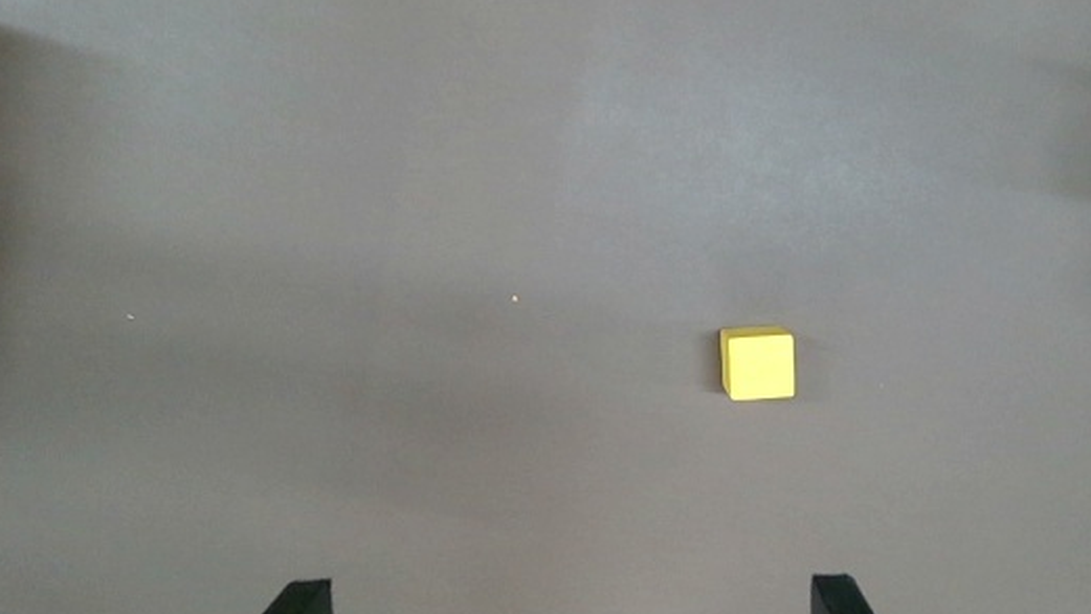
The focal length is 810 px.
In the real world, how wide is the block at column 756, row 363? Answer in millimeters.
Roughly 58 mm.

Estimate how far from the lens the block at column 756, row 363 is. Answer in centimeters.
The camera is 62.4 cm from the block at column 756, row 363.

